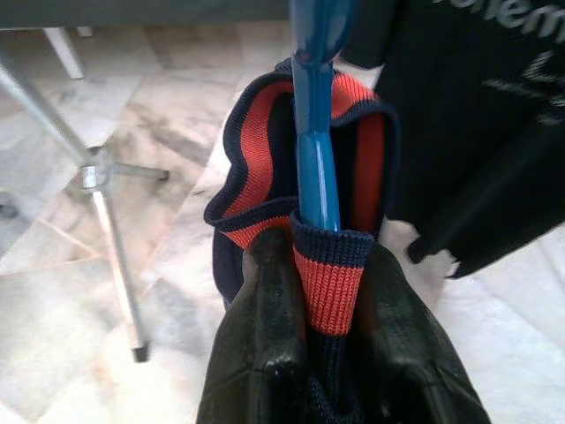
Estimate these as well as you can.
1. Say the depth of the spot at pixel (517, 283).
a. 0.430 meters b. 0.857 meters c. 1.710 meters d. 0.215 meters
b
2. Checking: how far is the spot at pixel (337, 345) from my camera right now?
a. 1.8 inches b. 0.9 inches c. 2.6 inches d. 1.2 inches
c
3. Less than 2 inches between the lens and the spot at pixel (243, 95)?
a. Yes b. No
b
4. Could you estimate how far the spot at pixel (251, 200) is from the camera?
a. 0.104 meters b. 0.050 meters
a
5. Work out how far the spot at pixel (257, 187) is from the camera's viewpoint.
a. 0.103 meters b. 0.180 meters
a
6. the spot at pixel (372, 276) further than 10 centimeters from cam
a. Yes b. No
b
